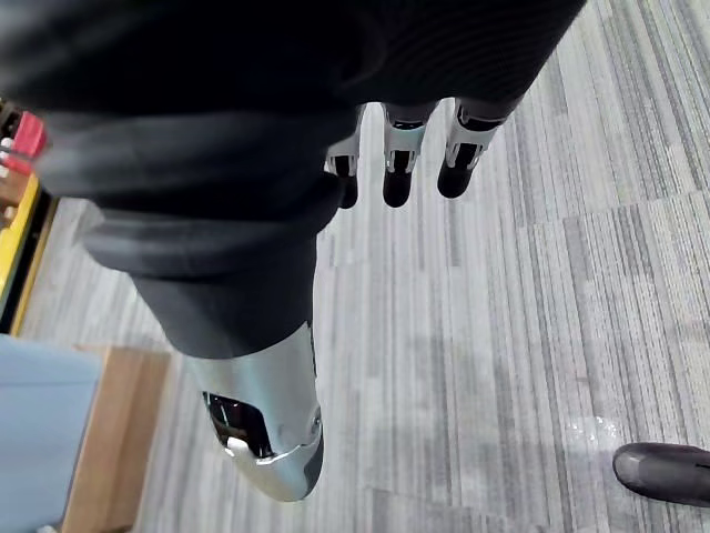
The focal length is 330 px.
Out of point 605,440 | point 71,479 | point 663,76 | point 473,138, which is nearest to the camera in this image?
point 473,138

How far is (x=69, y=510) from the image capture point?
90.5 cm

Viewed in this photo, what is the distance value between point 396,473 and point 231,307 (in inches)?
26.49

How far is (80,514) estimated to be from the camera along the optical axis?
92.2 centimetres

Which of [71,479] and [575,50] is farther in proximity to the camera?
[71,479]

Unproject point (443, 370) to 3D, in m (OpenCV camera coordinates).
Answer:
(0.179, 0.168, 0.620)

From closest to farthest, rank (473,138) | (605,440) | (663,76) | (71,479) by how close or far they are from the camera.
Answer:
(473,138), (605,440), (663,76), (71,479)

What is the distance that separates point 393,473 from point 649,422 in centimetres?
40.3

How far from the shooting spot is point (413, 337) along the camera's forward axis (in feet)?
2.190

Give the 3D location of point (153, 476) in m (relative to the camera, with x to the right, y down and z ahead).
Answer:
(-0.625, 0.643, 1.089)

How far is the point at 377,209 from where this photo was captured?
80.8 cm

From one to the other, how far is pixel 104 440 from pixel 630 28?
5.314 feet

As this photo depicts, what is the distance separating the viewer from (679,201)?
51.6 cm

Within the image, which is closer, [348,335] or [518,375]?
[518,375]

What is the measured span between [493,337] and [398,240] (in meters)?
0.284

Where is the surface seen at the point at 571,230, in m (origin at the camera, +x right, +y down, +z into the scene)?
(0.387, -0.083, 0.577)

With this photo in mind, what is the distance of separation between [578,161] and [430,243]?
0.959ft

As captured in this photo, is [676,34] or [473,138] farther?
[676,34]

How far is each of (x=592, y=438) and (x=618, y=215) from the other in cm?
35.2

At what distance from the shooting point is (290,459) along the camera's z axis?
9.6 cm

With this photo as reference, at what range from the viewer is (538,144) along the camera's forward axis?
0.643m

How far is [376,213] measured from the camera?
0.807 meters

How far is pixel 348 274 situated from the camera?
2.648 feet
